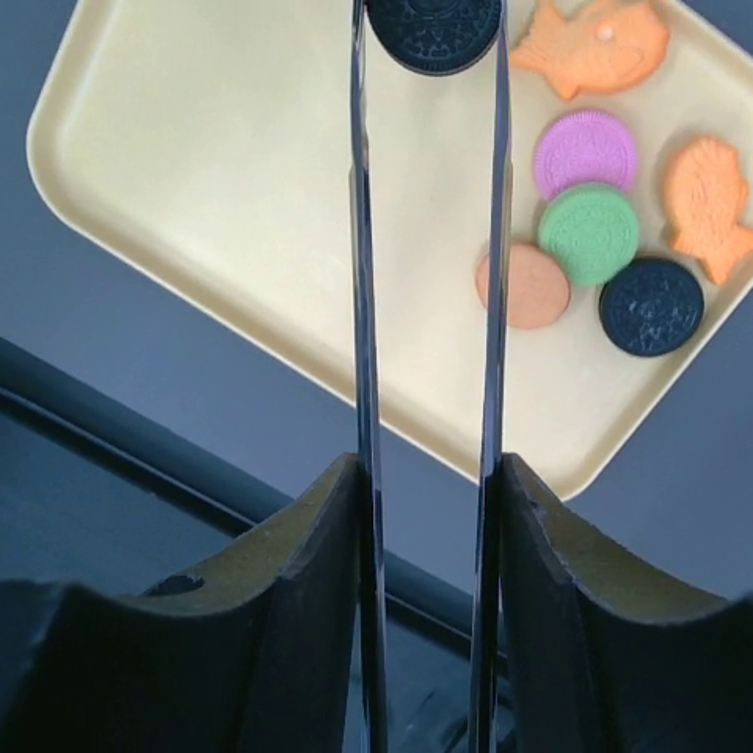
To line up with the pink cookie, the gripper must shift right.
The approach-axis offset between the TCP and the pink cookie is 167 millimetres.
